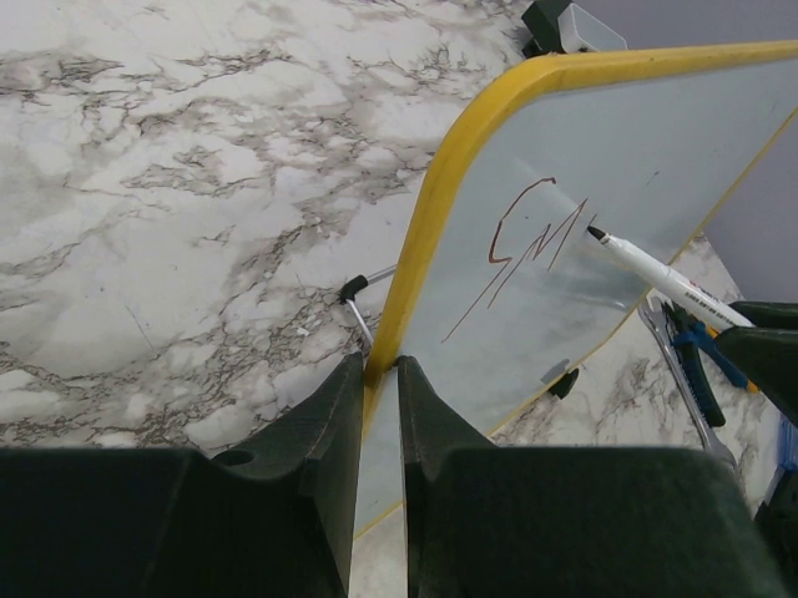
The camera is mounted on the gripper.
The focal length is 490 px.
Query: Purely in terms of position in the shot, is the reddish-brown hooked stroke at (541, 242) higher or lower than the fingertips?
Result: higher
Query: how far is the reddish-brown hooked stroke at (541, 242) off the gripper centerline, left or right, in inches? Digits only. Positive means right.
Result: 2.0
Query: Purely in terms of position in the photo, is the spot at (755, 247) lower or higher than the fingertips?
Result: higher
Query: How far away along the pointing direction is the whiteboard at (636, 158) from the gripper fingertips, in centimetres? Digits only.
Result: 6.2
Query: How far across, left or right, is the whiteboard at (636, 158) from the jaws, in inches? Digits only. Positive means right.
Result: 3.4
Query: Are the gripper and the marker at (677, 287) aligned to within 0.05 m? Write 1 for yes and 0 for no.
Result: 0
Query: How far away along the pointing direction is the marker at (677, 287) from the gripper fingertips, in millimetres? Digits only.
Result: 44
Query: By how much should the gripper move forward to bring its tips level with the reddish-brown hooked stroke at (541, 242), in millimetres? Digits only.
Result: 37
